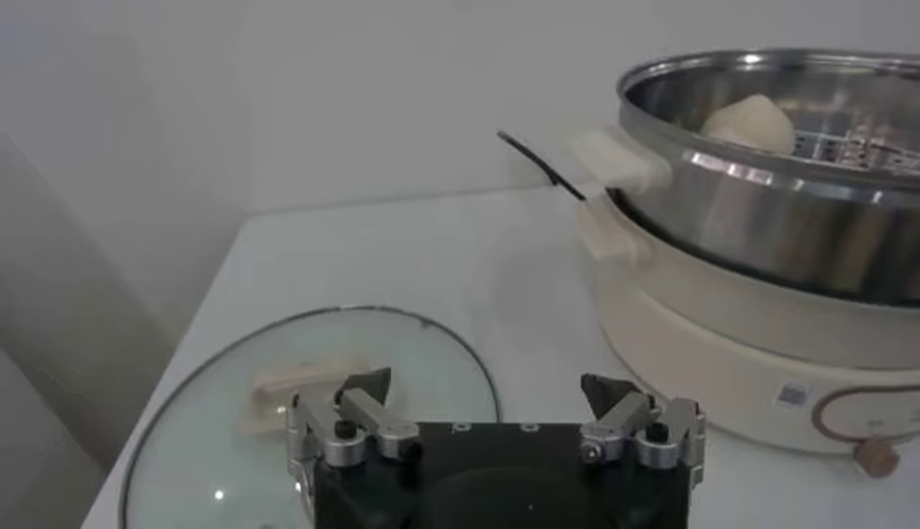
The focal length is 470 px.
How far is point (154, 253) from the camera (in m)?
0.688
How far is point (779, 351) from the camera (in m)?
0.310
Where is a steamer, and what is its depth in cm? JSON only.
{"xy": [776, 187], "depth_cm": 26.3}
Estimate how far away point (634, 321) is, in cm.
39.4
